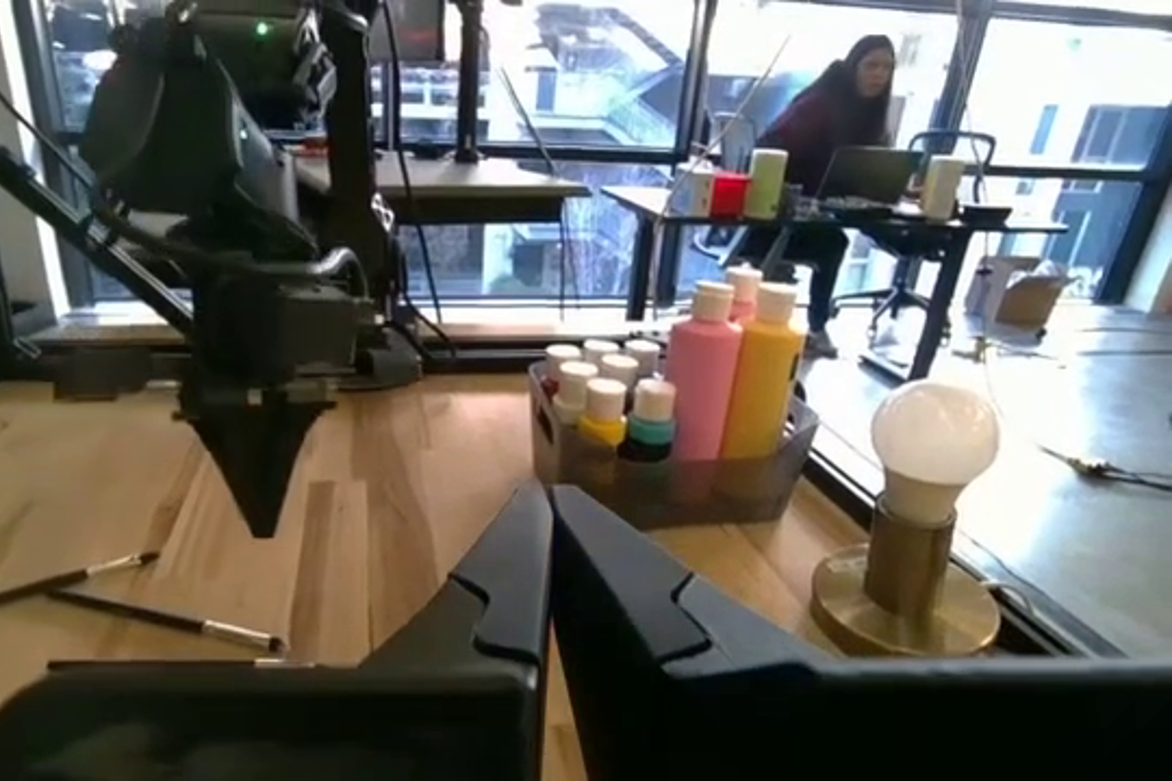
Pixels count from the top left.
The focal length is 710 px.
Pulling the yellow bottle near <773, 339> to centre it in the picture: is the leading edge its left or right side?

Left

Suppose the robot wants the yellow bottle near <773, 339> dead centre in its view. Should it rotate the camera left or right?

Right

